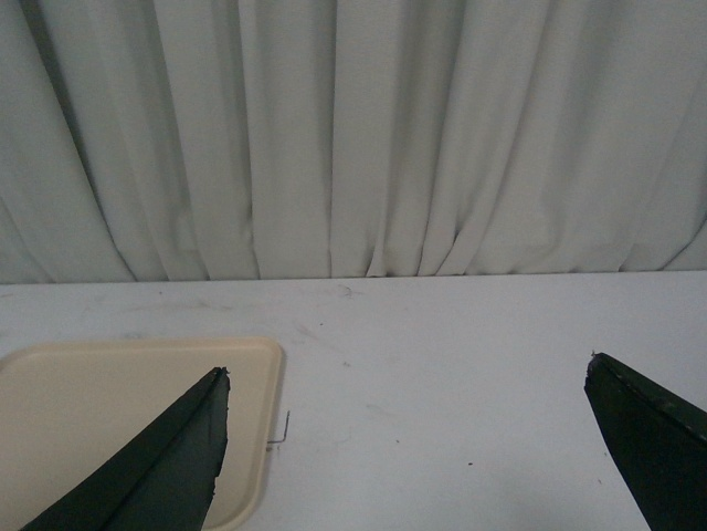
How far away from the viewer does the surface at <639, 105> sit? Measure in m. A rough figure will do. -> 0.48 m
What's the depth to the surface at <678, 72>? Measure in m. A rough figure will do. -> 0.46 m
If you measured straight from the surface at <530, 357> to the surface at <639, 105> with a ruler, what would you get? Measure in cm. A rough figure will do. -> 30 cm
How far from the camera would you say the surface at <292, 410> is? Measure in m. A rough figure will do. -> 0.43 m
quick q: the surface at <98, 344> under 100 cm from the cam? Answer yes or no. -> yes
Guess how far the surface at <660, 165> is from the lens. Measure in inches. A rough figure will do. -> 21 in
